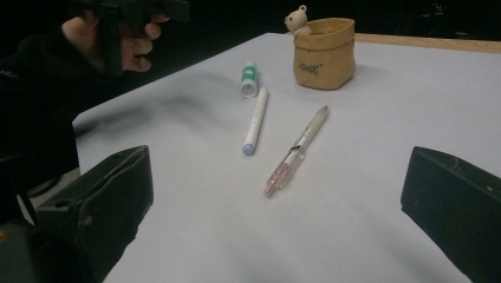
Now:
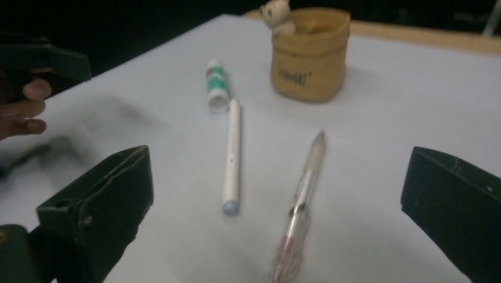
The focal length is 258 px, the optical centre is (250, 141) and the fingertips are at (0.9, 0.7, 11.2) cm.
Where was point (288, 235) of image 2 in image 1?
[285, 162]
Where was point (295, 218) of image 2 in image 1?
[293, 154]
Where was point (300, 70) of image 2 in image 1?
[314, 62]
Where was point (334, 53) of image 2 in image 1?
[341, 47]
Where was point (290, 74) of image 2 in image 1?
[306, 66]
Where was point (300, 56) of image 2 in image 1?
[314, 50]
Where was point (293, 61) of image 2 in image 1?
[309, 56]
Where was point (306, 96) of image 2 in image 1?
[320, 83]
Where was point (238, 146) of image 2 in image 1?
[261, 116]
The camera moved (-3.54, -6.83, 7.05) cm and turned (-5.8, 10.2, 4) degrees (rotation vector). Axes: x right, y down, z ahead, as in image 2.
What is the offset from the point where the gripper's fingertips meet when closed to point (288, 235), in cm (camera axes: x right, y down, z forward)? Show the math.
Same point in image 1: (285, 162)
Lens distortion: small
Without the rotation = (285, 162) rotated by (5.8, -10.2, -4) degrees = (239, 135)
Shift in y = 135 - 235 = -100 px
Pixels from centre = 135 - 141 = -6 px
Depth = (focal length × move down - pixels from centre × move ahead) / shift = (258 × (-6.83) - (-6) × 7.05) / (-100) = (-1762.14 - (-42.3)) / (-100) = -1719.84 / (-100) = 17.2 cm
Right of the camera = (x - centre x) × depth / focal length = (288 - 250) × 17.2 / 258 = 2.5 cm
Down from the camera = (y - centre y) × depth / focal length = (235 - 141) × 17.2 / 258 = 6.3 cm
From the fingertips = (right, down, depth) - fingertips = (2.5, 6.3, 17.2) - (0.9, 0.7, 11.2) = (1.6, 5.6, 6.0) cm
Between the fingers? no
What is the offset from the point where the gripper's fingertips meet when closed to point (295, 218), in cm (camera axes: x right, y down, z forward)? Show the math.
Same point in image 1: (293, 154)
Lens distortion: small
Without the rotation = (293, 154) rotated by (5.8, -10.2, -4) degrees = (247, 126)
Shift in y = 126 - 218 = -92 px
Pixels from centre = 126 - 141 = -15 px
Depth = (focal length × move down - pixels from centre × move ahead) / shift = (258 × (-6.83) - (-15) × 7.05) / (-92) = (-1762.14 - (-105.75)) / (-92) = -1656.39 / (-92) = 18.0 cm
Right of the camera = (x - centre x) × depth / focal length = (295 - 250) × 18.0 / 258 = 3.1 cm
Down from the camera = (y - centre y) × depth / focal length = (218 - 141) × 18.0 / 258 = 5.4 cm
From the fingertips = (right, down, depth) - fingertips = (3.1, 5.4, 18.0) - (0.9, 0.7, 11.2) = (2.2, 4.7, 6.8) cm
Between the fingers? no
